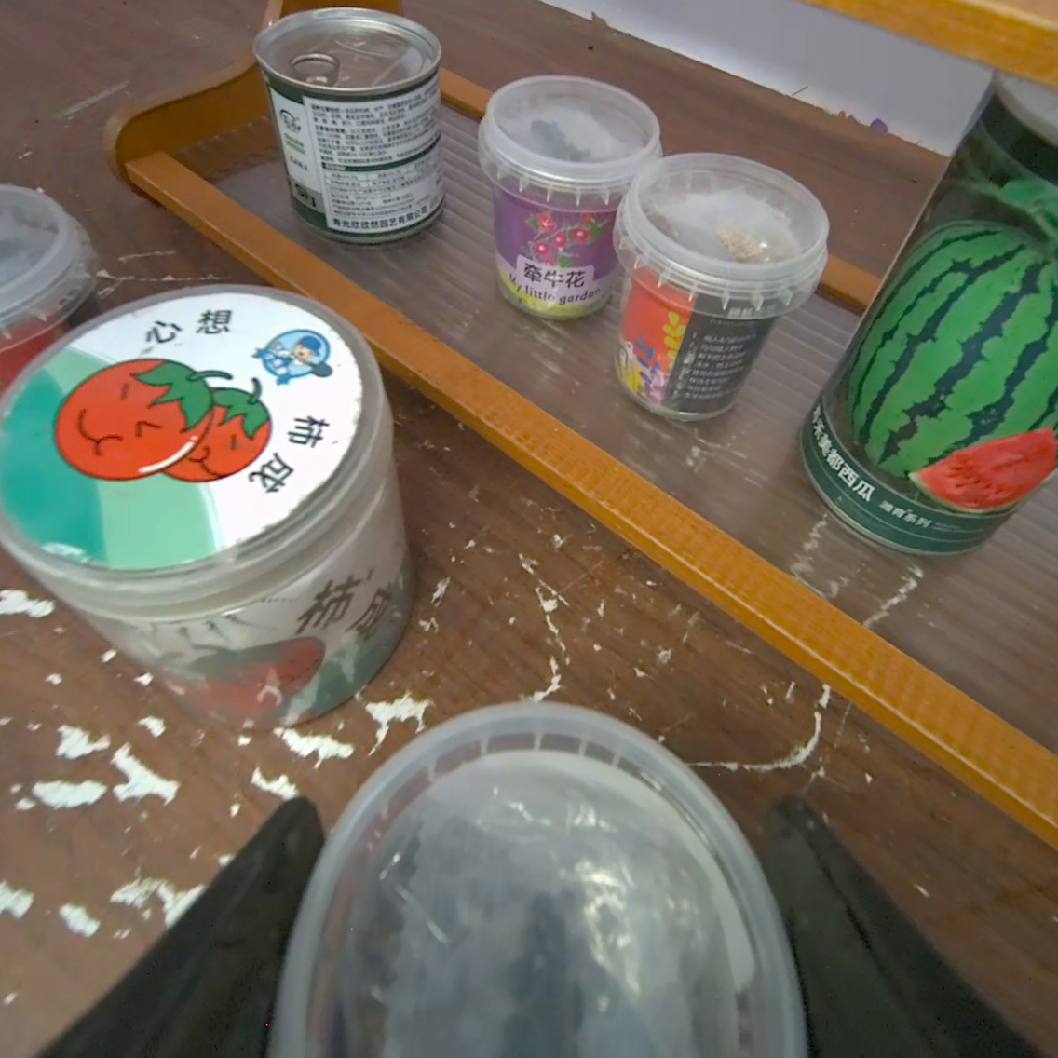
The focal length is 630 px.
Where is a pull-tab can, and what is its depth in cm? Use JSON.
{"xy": [347, 126], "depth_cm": 24.8}
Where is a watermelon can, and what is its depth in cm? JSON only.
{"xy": [991, 376], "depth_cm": 16.3}
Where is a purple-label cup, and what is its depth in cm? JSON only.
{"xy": [565, 201], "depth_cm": 22.4}
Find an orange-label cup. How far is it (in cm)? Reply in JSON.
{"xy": [710, 298], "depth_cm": 19.5}
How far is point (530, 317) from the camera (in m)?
0.285
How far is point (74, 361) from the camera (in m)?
0.143
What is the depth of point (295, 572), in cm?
13.2
